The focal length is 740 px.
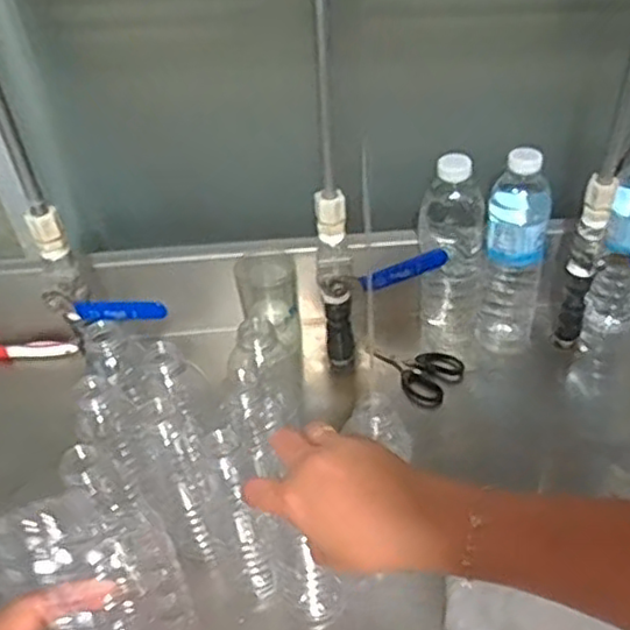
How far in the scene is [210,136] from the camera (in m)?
1.00

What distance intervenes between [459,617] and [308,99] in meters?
0.66

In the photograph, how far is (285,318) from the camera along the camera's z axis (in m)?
0.79

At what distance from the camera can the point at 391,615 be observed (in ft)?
1.93

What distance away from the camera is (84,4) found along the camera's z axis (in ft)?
3.04

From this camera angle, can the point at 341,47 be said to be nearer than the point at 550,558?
No

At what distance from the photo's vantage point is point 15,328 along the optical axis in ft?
2.85

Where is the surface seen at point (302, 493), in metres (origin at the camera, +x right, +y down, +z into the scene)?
(-0.007, 0.107, 0.434)

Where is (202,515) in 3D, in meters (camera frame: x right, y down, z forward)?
(-0.092, 0.168, 0.610)

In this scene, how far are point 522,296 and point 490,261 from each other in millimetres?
72

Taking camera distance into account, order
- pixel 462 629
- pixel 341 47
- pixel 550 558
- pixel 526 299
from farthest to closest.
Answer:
1. pixel 341 47
2. pixel 526 299
3. pixel 462 629
4. pixel 550 558

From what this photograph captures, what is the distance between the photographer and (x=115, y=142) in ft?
3.02

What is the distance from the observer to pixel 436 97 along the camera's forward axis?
3.337 feet

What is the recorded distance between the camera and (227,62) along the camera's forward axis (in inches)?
37.81

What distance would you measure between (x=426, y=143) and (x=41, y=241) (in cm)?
55.2

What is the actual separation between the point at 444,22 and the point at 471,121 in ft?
0.43

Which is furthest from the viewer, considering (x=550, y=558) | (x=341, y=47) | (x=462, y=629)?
(x=341, y=47)

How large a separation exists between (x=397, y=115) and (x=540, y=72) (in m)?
0.19

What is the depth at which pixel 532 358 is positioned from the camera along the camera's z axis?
794 mm

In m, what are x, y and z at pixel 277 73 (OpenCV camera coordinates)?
(-0.040, -0.285, 0.958)

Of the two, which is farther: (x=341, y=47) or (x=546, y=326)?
(x=341, y=47)

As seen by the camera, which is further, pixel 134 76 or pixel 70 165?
pixel 134 76

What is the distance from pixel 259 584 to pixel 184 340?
32.6 centimetres
